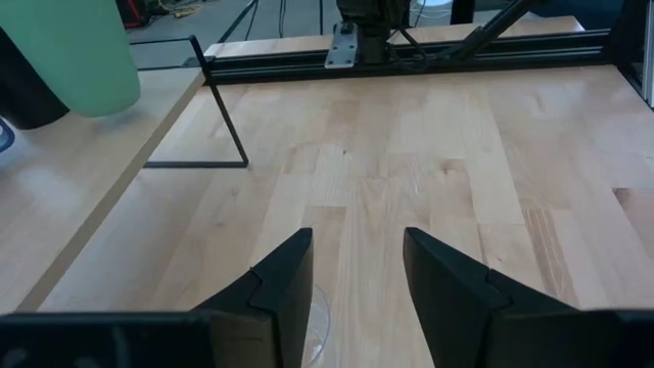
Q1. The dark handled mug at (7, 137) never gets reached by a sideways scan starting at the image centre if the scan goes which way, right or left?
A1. right

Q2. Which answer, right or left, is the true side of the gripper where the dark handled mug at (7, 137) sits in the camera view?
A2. left

